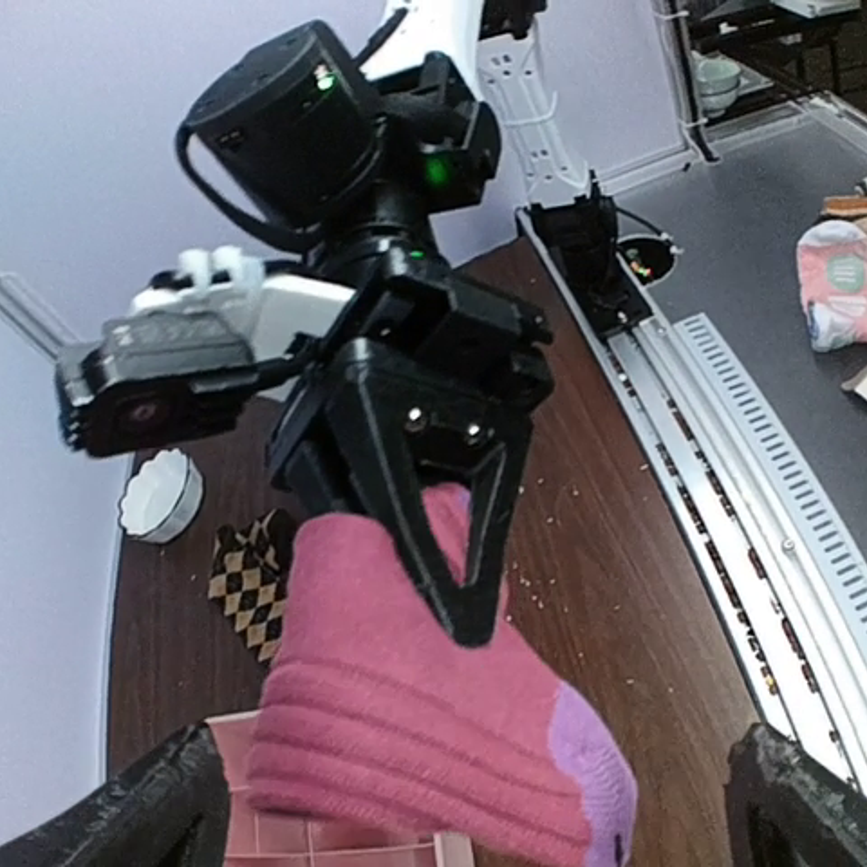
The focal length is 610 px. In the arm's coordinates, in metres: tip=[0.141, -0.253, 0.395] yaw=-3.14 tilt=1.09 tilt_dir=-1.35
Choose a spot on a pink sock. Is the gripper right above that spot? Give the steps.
Pink sock: at (392, 727)
Where the gripper would land: (527, 779)
Offset right in the image ~ -0.021 m
Offset up in the image ~ 0.010 m
Image right, in the arm's axes = (cos(yaw), sin(yaw)) = (cos(-3.14), sin(-3.14)) = (-1.000, -0.002)
Image up, in the arm's axes = (-sin(yaw), cos(yaw)) = (0.002, -1.000)
Move = offset right * image right + offset up * image up = -0.021 * (-1.000, -0.002) + 0.010 * (0.002, -1.000) = (0.021, -0.010) m
New position = tip + move = (0.141, -0.253) + (0.021, -0.010) = (0.162, -0.263) m
Distance to move = sqrt(0.021**2 + (-0.010)**2) = 0.023 m
Lined up (within 0.02 m)? 0.023 >= 0.02, so no
